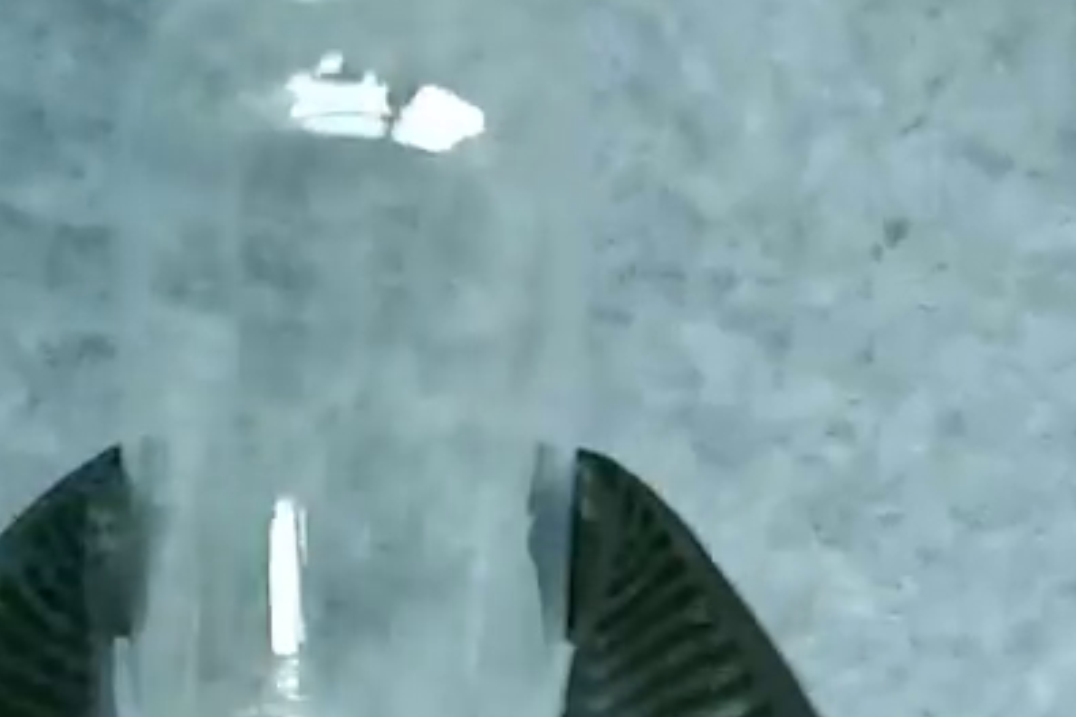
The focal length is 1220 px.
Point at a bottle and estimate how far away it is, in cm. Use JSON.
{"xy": [349, 123], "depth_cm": 12.0}
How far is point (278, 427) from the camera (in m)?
0.13
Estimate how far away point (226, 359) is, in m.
0.13
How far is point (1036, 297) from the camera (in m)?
0.14
